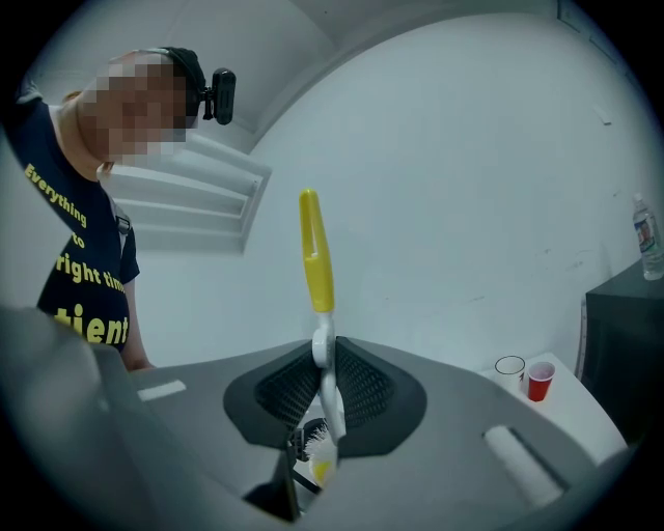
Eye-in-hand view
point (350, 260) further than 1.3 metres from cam No.
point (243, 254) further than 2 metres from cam No.
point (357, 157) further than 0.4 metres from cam Yes.
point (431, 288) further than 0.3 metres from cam Yes.
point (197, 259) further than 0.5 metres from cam Yes.
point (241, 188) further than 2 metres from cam No.
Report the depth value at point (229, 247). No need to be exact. 1.09 metres.
